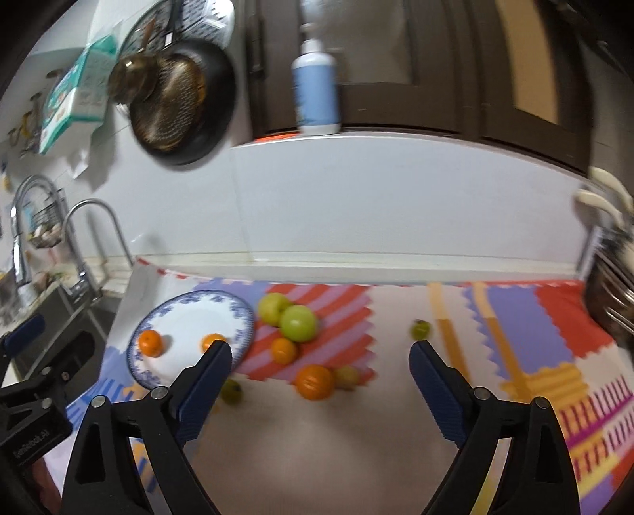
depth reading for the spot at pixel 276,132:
361 mm
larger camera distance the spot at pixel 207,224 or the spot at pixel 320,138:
the spot at pixel 207,224
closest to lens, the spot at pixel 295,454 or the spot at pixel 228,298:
the spot at pixel 295,454
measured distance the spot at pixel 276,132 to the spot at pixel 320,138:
106 mm
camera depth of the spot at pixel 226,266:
431 mm
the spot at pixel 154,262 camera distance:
460 mm
